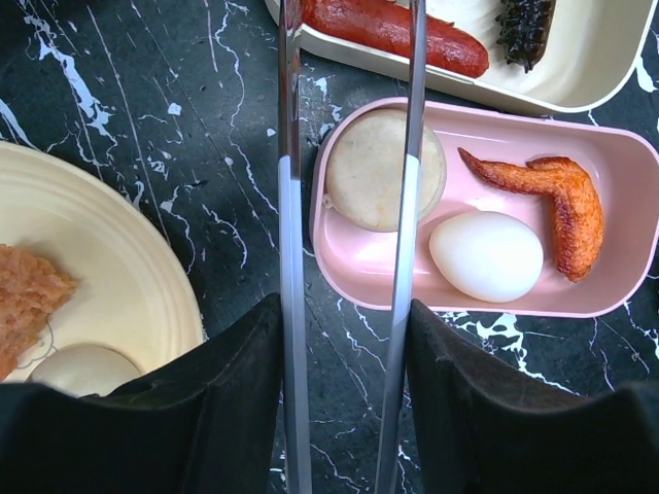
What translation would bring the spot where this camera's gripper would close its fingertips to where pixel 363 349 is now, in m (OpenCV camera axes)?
(0.016, 0.043, 0.120)

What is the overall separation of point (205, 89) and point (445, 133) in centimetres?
12.8

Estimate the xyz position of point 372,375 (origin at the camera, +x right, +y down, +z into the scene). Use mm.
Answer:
(27, 79, 274)

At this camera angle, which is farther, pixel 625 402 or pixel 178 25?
pixel 178 25

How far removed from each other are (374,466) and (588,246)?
191 mm

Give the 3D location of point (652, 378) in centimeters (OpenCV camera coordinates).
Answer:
(23.3, 9.5, 30.6)

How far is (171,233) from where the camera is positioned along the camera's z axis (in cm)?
24.0

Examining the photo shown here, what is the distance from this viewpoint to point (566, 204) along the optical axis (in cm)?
24.3

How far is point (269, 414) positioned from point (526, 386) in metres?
0.062

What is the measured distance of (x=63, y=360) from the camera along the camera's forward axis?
0.219 metres

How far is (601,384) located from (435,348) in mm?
276

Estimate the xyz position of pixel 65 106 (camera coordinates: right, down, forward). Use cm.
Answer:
(-12.8, -6.8, 22.1)

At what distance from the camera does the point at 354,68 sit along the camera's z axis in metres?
0.235

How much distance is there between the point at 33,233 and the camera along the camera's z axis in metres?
0.224

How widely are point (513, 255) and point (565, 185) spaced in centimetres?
6.0

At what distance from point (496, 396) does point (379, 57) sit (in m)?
0.172

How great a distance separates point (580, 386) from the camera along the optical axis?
0.978ft

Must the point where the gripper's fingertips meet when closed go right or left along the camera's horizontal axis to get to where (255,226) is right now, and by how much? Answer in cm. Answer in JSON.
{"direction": "left", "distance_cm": 4.5}

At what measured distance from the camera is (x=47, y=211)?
0.218 m

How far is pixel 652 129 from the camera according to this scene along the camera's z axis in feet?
0.876

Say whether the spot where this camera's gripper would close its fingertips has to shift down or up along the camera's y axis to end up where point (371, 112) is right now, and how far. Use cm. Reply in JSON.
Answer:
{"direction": "up", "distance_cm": 8.1}

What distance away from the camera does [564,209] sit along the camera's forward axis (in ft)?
0.799

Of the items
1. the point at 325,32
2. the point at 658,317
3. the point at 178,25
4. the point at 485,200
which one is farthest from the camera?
the point at 658,317

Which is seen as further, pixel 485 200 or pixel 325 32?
pixel 485 200

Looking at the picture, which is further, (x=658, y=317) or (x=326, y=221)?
(x=658, y=317)

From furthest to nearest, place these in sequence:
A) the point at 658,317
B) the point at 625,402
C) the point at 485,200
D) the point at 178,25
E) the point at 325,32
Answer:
the point at 658,317 → the point at 485,200 → the point at 178,25 → the point at 325,32 → the point at 625,402

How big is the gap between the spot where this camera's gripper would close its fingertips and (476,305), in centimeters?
10.7
